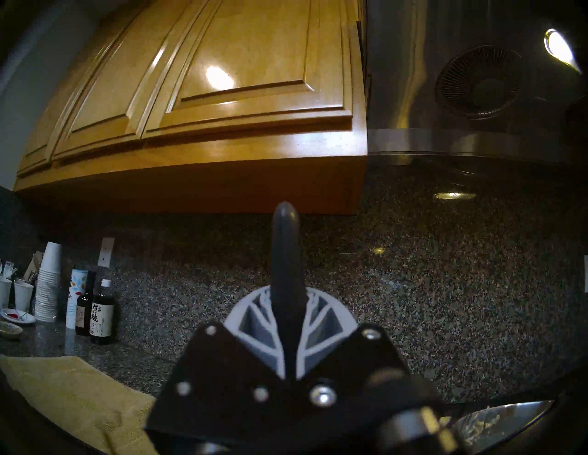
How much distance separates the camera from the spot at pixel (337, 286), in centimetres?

~54.9 centimetres

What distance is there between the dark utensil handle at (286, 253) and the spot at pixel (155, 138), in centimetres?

~45.3 centimetres

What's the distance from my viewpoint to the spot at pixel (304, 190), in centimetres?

~46.4 centimetres

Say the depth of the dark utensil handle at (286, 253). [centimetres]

~10.6 centimetres

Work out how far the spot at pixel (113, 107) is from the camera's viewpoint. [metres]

~0.483 metres

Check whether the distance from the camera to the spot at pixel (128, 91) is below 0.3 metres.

no

